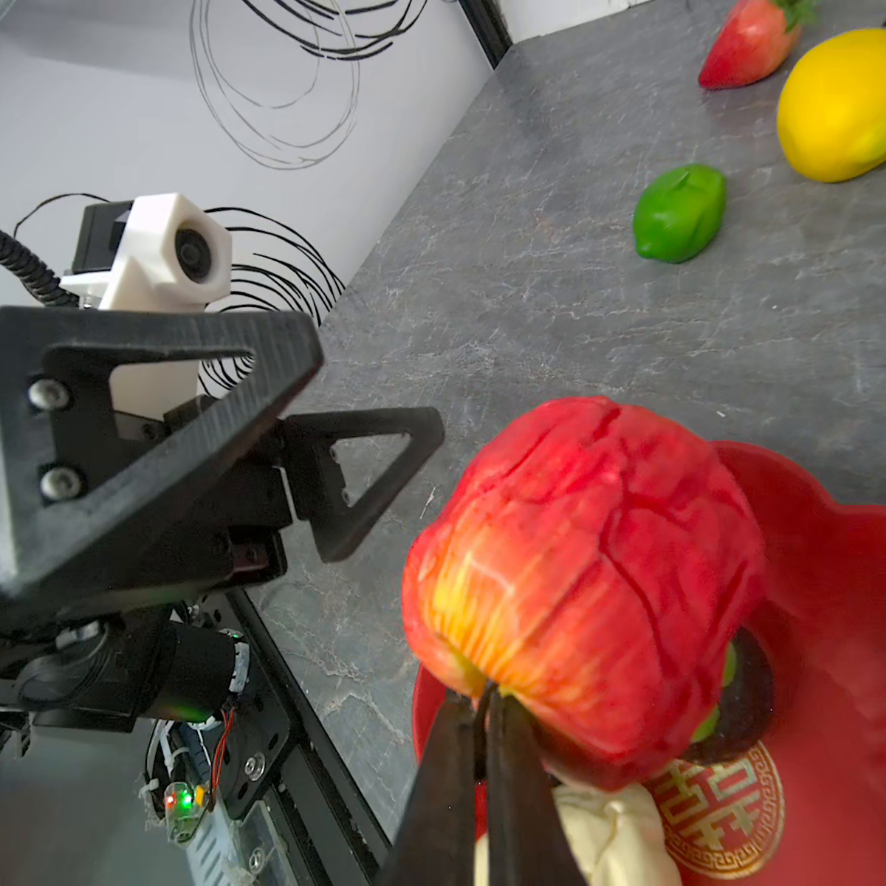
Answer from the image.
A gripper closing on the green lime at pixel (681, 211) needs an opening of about 0.054 meters.
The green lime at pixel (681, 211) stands 0.046 meters high.
